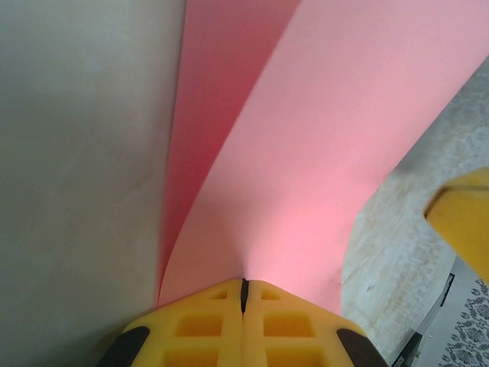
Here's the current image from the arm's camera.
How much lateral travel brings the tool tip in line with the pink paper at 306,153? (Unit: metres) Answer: right by 0.017 m
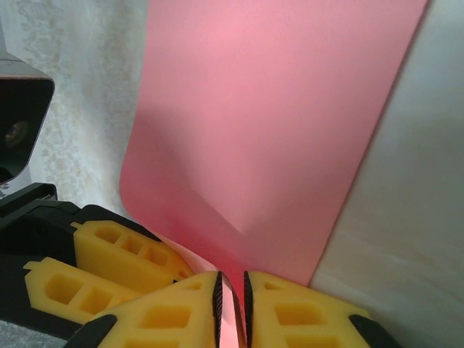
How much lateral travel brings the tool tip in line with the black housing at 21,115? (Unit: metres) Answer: left by 0.071 m
